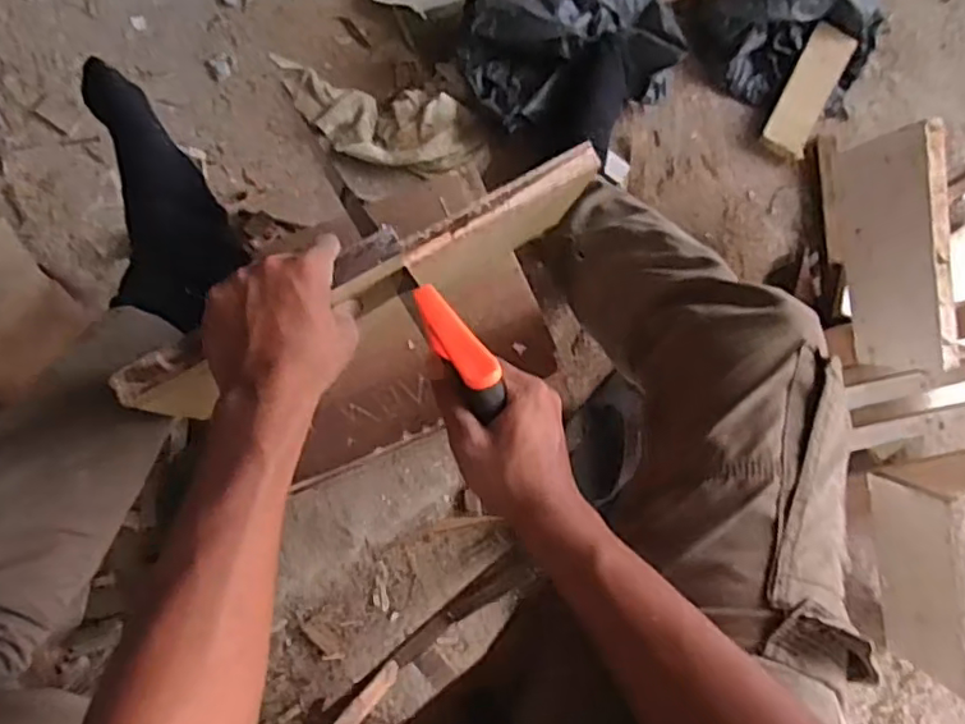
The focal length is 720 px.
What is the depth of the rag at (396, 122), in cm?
90.5
